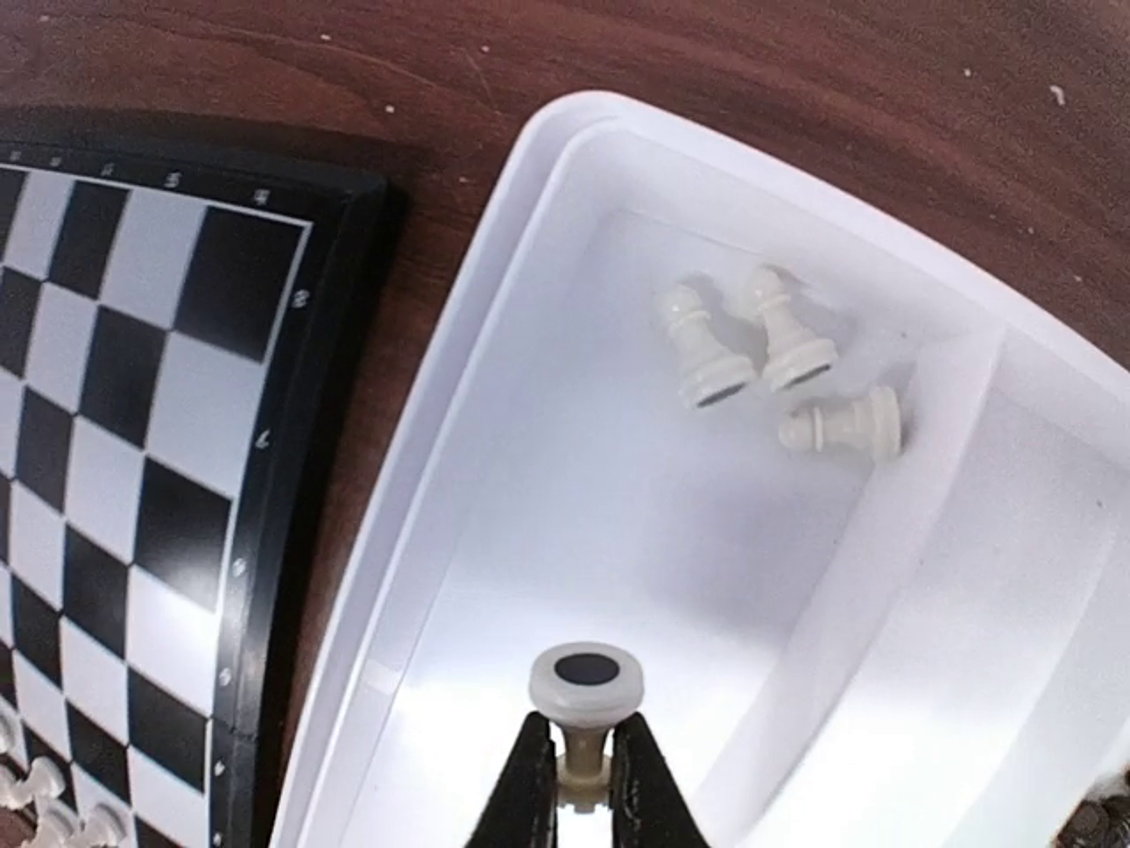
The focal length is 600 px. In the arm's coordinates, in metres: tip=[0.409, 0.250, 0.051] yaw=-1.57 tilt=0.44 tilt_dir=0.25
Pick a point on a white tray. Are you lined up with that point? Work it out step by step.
White tray: pixel (712, 546)
Spot straight below the gripper: (583, 740)
Offset right in the image ≈ 0.024 m
Offset up in the image ≈ 0.027 m
Image right, in the arm's axes = (cos(yaw), sin(yaw)) = (cos(-1.57), sin(-1.57)) = (0.001, -1.000)
Image up, in the arm's axes = (-sin(yaw), cos(yaw)) = (1.000, 0.001)
Move = offset right * image right + offset up * image up = 0.024 * (0.001, -1.000) + 0.027 * (1.000, 0.001) = (0.027, -0.024) m
Target = tip + move = (0.409, 0.250) + (0.027, -0.024) = (0.436, 0.226) m
Distance to move = sqrt(0.027^2 + (-0.024)^2) = 0.036 m
Lined up (within 0.02 m)? 0.036 >= 0.02, so no
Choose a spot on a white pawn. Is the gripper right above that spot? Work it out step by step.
White pawn: pixel (866, 424)
Spot straight below the gripper: (583, 740)
Offset right in the image ≈ 0.055 m
Offset up in the image ≈ 0.052 m
Image right, in the arm's axes = (cos(yaw), sin(yaw)) = (cos(-1.57), sin(-1.57)) = (0.001, -1.000)
Image up, in the arm's axes = (-sin(yaw), cos(yaw)) = (1.000, 0.001)
Move = offset right * image right + offset up * image up = 0.055 * (0.001, -1.000) + 0.052 * (1.000, 0.001) = (0.052, -0.055) m
Target = tip + move = (0.409, 0.250) + (0.052, -0.055) = (0.461, 0.195) m
Distance to move = sqrt(0.052^2 + (-0.055)^2) = 0.076 m
Lined up (within 0.02 m)? 0.076 >= 0.02, so no
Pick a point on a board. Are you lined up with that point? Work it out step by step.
Board: pixel (179, 287)
Spot straight below the gripper: (583, 740)
Offset right in the image ≈ -0.099 m
Offset up in the image ≈ 0.088 m
Image right, in the arm's axes = (cos(yaw), sin(yaw)) = (cos(-1.57), sin(-1.57)) = (0.001, -1.000)
Image up, in the arm's axes = (-sin(yaw), cos(yaw)) = (1.000, 0.001)
Move = offset right * image right + offset up * image up = -0.099 * (0.001, -1.000) + 0.088 * (1.000, 0.001) = (0.088, 0.099) m
Target = tip + move = (0.409, 0.250) + (0.088, 0.099) = (0.497, 0.349) m
Distance to move = sqrt(0.088^2 + 0.099^2) = 0.132 m
Lined up (within 0.02 m)? 0.132 >= 0.02, so no
